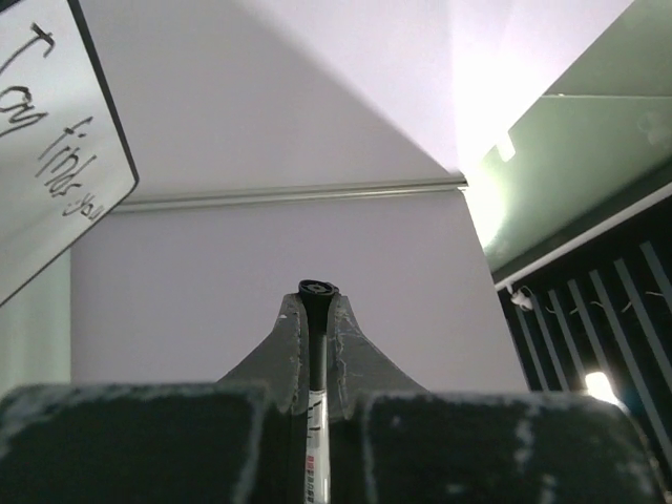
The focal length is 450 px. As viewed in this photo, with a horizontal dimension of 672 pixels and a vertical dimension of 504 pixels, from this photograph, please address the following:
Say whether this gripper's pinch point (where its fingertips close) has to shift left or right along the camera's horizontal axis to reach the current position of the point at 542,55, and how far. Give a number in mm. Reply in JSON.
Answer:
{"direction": "right", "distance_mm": 351}

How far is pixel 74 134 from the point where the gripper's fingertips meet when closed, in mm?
263

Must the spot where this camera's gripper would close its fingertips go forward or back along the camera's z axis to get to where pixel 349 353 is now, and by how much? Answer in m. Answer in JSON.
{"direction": "back", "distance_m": 0.054}

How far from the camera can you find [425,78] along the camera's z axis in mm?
760

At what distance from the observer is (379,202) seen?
109.6 centimetres

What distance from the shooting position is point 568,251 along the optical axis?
7.511 feet

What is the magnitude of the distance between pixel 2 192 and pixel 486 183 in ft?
5.637

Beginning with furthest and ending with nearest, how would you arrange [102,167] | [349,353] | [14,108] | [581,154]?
[581,154], [102,167], [14,108], [349,353]

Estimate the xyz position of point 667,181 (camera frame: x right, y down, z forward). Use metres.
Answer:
(1.375, -0.294, 1.886)

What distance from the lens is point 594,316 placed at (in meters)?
2.300

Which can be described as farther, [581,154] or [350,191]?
[581,154]

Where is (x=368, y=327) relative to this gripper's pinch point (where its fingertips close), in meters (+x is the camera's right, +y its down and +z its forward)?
(0.073, 0.142, 0.823)

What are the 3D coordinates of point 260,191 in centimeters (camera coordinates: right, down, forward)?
(-16.8, -13.4, 100.5)

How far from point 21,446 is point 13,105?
28.1 centimetres

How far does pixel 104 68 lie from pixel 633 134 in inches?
68.29

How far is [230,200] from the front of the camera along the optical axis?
0.996 meters

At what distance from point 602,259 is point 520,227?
0.454m

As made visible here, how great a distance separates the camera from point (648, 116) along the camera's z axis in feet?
5.055

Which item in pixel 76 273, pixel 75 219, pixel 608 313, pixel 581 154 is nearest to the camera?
pixel 75 219

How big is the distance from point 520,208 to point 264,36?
170.5cm

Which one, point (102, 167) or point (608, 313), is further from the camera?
point (608, 313)

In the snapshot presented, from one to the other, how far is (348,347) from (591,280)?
8.455 ft

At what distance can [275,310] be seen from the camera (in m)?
0.949

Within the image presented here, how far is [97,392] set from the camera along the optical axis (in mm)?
34

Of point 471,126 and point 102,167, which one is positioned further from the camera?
point 471,126

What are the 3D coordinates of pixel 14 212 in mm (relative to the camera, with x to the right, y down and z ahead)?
(-235, -29, 323)

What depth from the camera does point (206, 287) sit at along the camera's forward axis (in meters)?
0.928
